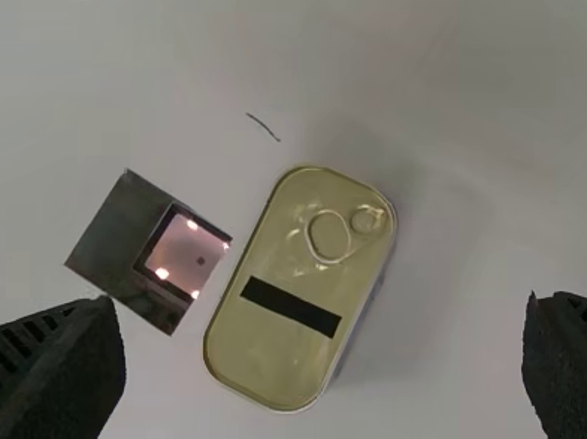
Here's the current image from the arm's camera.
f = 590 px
In the real world, how wide is the gold tin? In centimeters, please.
5.5

distance from camera to the gold tin? In centimeters, please.
24.7

Whats the length of the gold tin
In centimeters, please.
10.0

